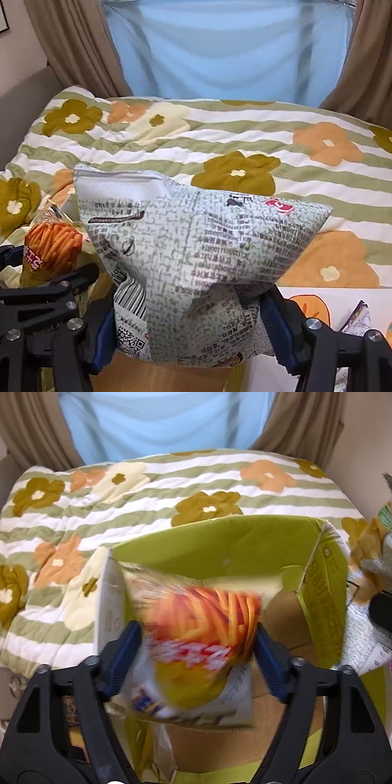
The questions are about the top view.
Say the depth of the grey bag at (191, 249). 3.1 in
From this vantage point, how far off is the surface at (147, 183)? 3.7 in
Do you think the surface at (142, 221) or the surface at (61, 66) is closer to the camera? the surface at (142, 221)
Say the depth of the surface at (136, 45). 44.8 in
From the camera, how far is the surface at (312, 280)? 18.9 in
What distance separates the surface at (270, 235) from the camera? 3.1 in
